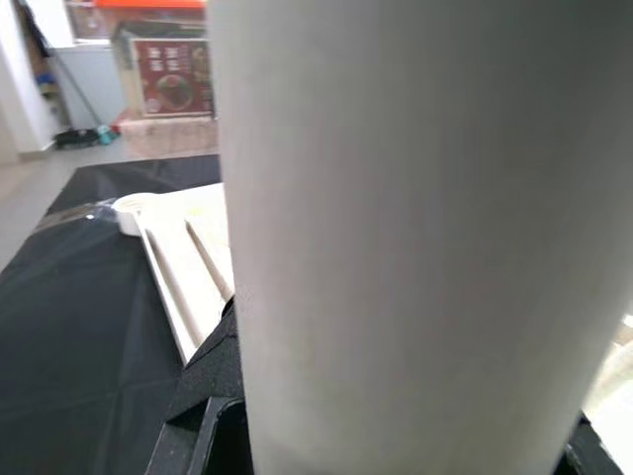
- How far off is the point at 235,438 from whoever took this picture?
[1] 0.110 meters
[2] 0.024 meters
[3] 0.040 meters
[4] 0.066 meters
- [4] 0.066 meters
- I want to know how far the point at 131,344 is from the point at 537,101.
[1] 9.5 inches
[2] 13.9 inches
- [2] 13.9 inches
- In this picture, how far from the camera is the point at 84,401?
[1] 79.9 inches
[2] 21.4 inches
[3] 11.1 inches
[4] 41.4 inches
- [3] 11.1 inches
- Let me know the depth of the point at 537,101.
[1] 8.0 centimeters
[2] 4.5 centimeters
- [2] 4.5 centimeters
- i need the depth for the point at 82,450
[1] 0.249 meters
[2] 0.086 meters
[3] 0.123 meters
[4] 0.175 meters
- [1] 0.249 meters
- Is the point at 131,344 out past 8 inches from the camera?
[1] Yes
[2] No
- [1] Yes
